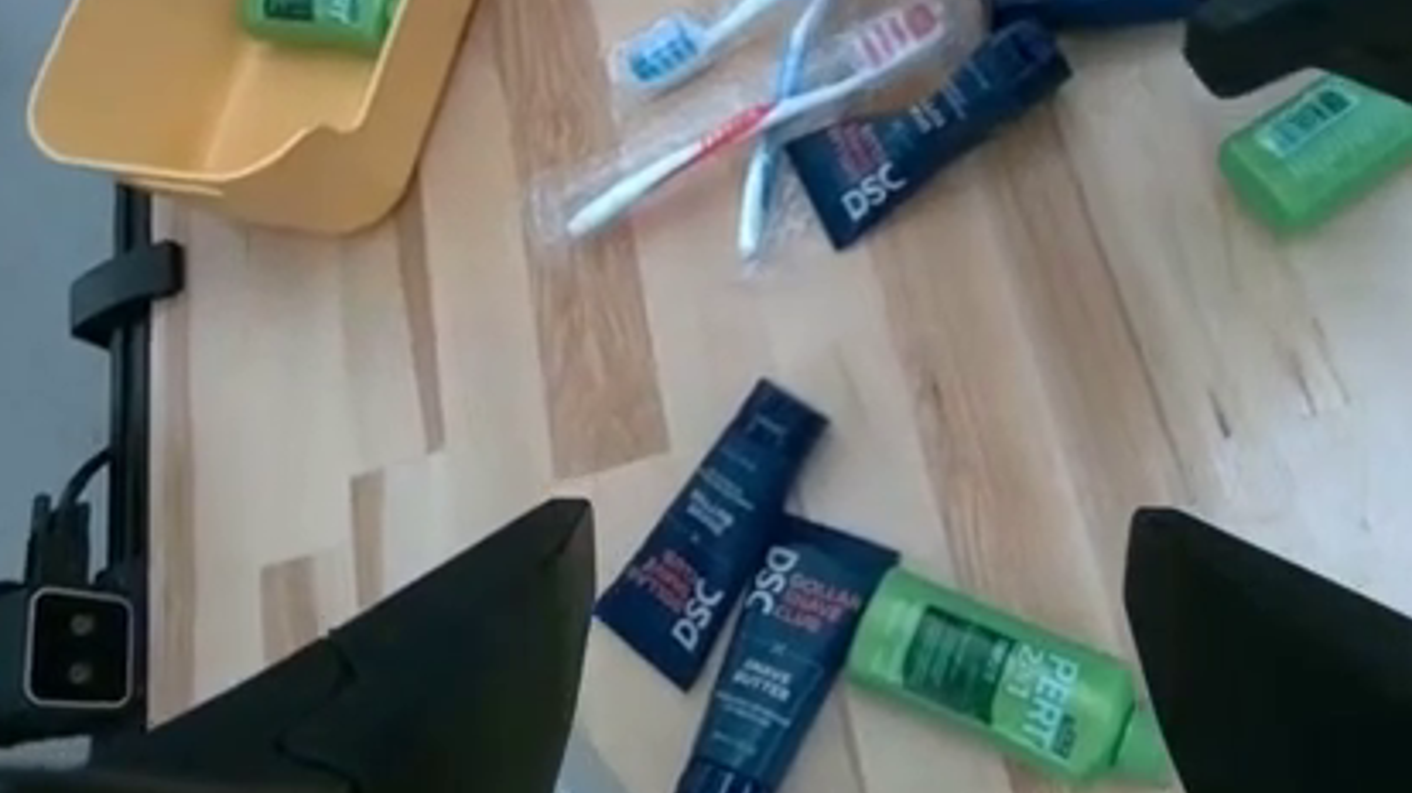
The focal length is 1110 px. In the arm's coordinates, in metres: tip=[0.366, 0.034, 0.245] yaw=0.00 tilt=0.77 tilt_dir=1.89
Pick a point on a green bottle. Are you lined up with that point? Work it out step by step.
Green bottle: pixel (1023, 685)
Where the gripper would land if lowered vertically: (1036, 704)
Gap right in the image ≈ -0.003 m
Gap up in the image ≈ 0.006 m
Image right, in the arm's axes = (cos(yaw), sin(yaw)) = (cos(0.00), sin(0.00)) = (1.000, 0.000)
Image up, in the arm's axes = (-sin(yaw), cos(yaw)) = (0.000, 1.000)
Move = gap right * image right + gap up * image up = -0.003 * (1.000, 0.000) + 0.006 * (0.000, 1.000) = (-0.003, 0.006) m
Goal = tip + move = (0.366, 0.034) + (-0.003, 0.006) = (0.363, 0.040) m
Distance to move = sqrt((-0.003)^2 + 0.006^2) = 0.007 m
Lined up (within 0.02 m)? 0.007 < 0.02, so yes
